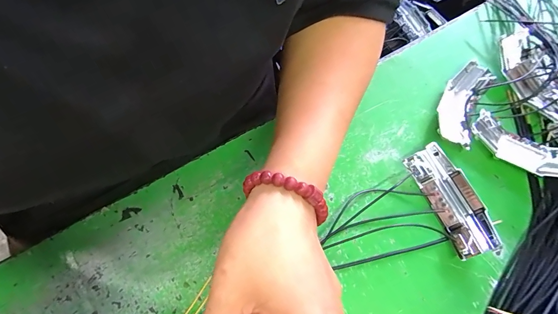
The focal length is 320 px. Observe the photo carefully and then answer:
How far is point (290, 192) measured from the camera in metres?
0.189

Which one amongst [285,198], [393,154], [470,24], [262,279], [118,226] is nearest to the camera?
[262,279]

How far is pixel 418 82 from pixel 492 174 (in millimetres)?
119

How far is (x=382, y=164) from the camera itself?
30.8cm

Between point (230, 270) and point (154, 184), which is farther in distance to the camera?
point (154, 184)

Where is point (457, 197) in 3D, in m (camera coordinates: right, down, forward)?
(0.160, 0.036, 0.288)

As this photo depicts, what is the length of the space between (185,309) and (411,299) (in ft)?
0.602

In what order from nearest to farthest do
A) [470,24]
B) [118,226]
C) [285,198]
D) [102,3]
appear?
[102,3], [285,198], [118,226], [470,24]

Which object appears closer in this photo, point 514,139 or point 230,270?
point 230,270

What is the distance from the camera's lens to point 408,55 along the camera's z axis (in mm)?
365

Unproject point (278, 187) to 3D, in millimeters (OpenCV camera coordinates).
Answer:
(0, 18, 189)

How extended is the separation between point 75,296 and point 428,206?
309mm

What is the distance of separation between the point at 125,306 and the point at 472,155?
33.5 cm

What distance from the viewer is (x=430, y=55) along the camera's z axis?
36.3 cm

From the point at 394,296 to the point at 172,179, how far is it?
0.219 meters

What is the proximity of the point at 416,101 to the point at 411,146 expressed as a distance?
0.183ft

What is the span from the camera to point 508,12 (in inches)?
14.85

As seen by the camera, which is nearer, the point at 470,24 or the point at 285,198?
the point at 285,198

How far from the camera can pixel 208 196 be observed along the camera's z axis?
0.294m

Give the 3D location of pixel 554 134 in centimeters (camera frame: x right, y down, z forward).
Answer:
(26.6, -2.1, 30.9)

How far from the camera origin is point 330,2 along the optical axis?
259mm

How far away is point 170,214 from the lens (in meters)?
0.287

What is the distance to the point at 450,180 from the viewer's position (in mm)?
293
